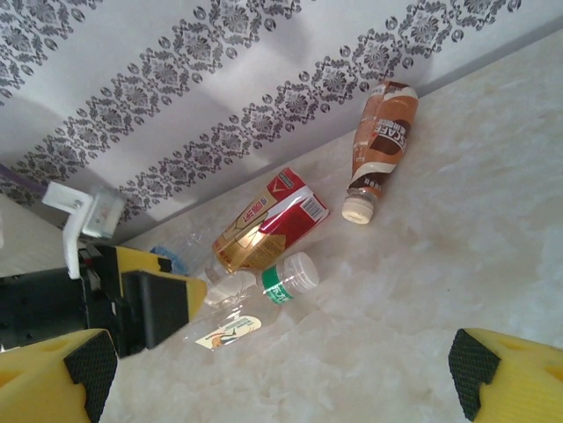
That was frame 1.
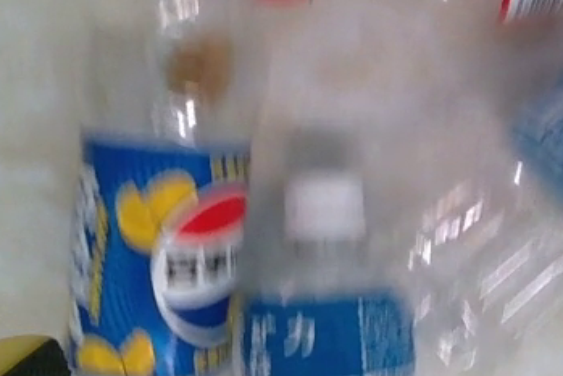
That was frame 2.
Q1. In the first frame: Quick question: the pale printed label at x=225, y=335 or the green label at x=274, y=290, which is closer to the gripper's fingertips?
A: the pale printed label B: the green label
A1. B

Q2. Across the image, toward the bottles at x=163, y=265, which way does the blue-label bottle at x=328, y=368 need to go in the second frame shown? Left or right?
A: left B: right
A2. A

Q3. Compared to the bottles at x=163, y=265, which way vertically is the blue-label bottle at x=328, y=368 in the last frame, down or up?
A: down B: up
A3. A

